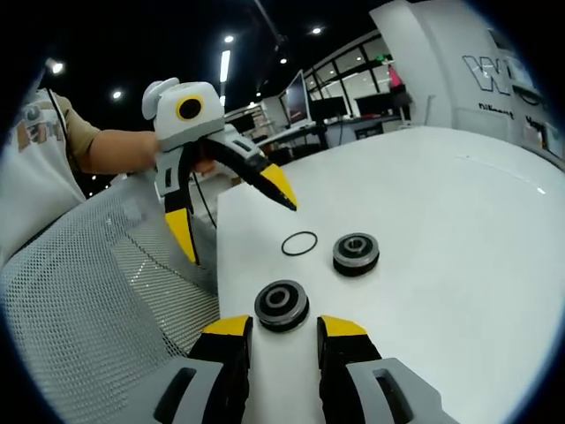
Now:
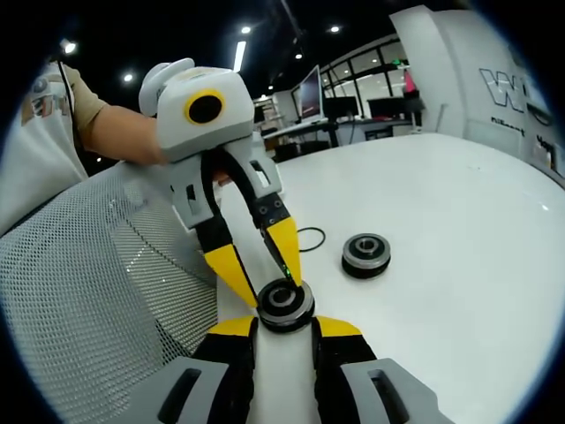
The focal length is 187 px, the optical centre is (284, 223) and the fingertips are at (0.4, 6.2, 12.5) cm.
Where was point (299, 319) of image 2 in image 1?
[294, 318]
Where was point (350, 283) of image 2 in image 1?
[341, 281]
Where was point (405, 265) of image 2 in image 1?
[395, 260]
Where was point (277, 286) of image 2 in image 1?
[273, 288]
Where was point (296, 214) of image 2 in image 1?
[289, 220]
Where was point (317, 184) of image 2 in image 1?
[308, 188]
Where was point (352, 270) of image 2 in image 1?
[343, 269]
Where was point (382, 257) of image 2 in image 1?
[371, 254]
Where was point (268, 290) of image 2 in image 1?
[265, 292]
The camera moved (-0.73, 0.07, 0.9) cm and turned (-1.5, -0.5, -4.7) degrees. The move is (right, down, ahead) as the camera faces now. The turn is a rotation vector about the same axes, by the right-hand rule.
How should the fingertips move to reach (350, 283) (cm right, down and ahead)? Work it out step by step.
Match in image 1: (341, 281)
Lens distortion: too large to triangulate
Estimated depth ≈ 14.0 cm
Right of the camera ≈ 5.3 cm
Down from the camera ≈ 4.8 cm
Offset = (right, down, depth) - fingertips = (5.3, 4.8, 14.0) - (0.4, 6.2, 12.5) = (4.9, -1.4, 1.5) cm
If I closed now, would that point be between the fingertips? maybe
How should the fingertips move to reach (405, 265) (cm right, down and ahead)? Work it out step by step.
Match in image 1: (395, 260)
Lens distortion: too large to triangulate
Estimated depth ≈ 13.5 cm
Right of the camera ≈ 10.4 cm
Down from the camera ≈ 3.6 cm
Offset = (right, down, depth) - fingertips = (10.4, 3.6, 13.5) - (0.4, 6.2, 12.5) = (10.0, -2.6, 1.0) cm
If I closed now, would that point be between the fingertips? no
